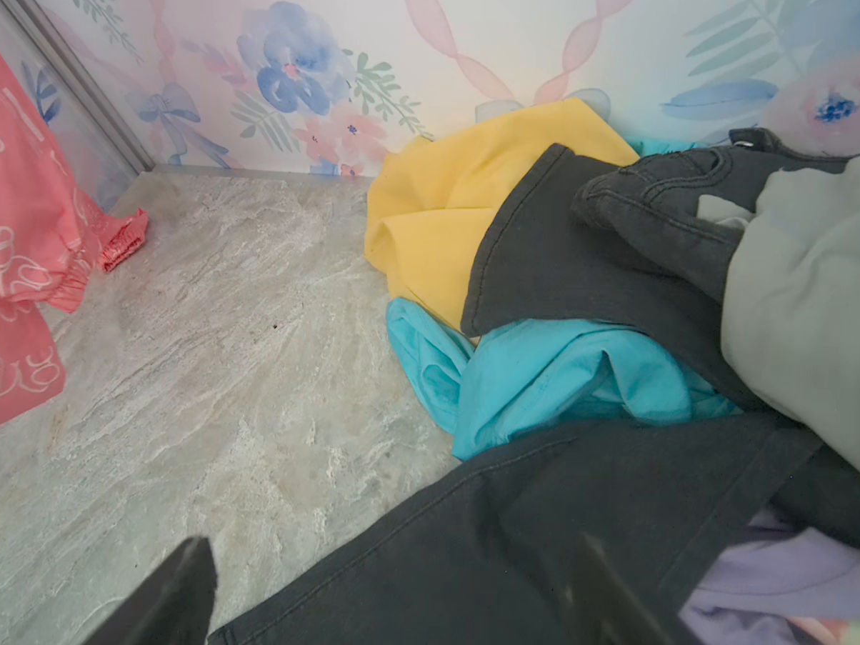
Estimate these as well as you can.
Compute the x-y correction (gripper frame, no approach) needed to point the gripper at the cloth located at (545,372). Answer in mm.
In gripper coordinates, pointing the fingers straight at the cloth located at (545,372) calls for a shift of 107 millimetres right and 108 millimetres down.
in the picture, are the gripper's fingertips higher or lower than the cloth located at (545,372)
The gripper's fingertips are lower in the picture.
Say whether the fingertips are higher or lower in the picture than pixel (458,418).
The fingertips are lower in the picture.
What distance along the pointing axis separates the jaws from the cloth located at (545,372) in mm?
To be level with the cloth located at (545,372), the gripper must still advance 207 millimetres.
